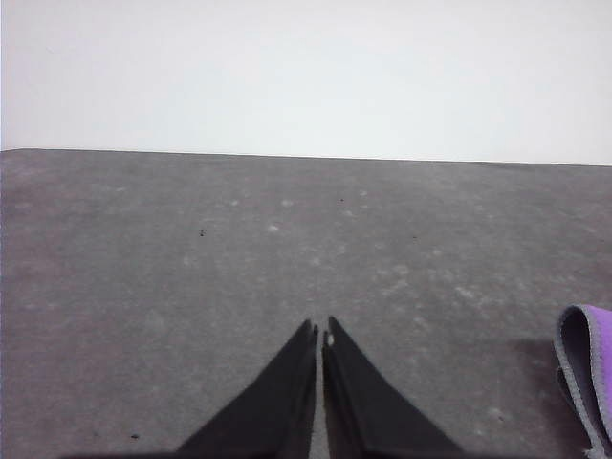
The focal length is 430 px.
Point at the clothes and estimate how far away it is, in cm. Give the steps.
Location: (585, 367)
Edge pixels: (583, 305), (583, 427)
Span in the image = 427 - 305 = 122 px
True span ≈ 7.8 cm
Depth = focal length × true span / span in the image = 430 × 7.8 / 122 = 27.5 cm
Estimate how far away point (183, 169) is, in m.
0.647
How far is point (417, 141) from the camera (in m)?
0.747
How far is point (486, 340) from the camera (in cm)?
34.1
